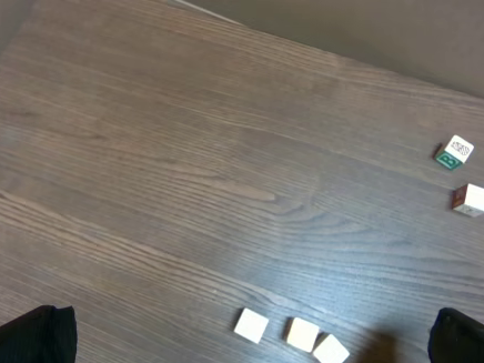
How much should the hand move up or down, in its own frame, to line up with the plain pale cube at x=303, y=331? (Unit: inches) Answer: down by 9.4
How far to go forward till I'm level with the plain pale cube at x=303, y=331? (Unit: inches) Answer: 9.1
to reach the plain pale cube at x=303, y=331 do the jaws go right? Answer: Yes.
